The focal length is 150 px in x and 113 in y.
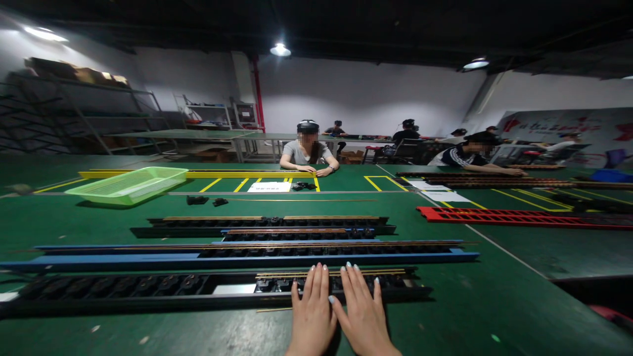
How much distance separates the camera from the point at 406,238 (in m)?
0.560

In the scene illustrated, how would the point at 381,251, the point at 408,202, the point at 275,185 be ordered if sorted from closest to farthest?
the point at 381,251
the point at 408,202
the point at 275,185

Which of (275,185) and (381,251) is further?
(275,185)

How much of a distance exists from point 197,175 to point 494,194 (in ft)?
6.288

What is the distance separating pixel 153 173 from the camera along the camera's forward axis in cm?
97.8

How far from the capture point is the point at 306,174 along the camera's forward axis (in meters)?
1.063

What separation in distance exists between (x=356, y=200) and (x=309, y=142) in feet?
2.720

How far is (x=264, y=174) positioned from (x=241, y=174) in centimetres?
15.7

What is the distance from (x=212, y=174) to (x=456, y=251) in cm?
130.4

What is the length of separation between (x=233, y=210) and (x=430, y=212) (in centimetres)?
89.5

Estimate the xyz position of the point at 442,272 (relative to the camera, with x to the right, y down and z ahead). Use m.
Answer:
(0.349, 0.363, 0.440)

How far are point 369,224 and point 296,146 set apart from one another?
3.796ft

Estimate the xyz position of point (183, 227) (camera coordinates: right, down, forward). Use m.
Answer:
(-0.470, 0.231, 0.532)

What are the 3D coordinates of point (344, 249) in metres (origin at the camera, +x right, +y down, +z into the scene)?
(0.071, 0.278, 0.444)

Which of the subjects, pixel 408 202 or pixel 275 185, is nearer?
pixel 408 202

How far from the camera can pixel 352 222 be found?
1.862 ft

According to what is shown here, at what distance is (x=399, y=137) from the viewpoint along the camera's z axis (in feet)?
11.626

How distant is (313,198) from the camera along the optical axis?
0.829 meters

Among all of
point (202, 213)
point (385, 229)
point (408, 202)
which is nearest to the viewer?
point (385, 229)

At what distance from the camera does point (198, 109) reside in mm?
7380

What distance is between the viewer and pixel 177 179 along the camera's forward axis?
935 millimetres

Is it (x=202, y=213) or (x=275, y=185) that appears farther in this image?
(x=275, y=185)

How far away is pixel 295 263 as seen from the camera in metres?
0.407
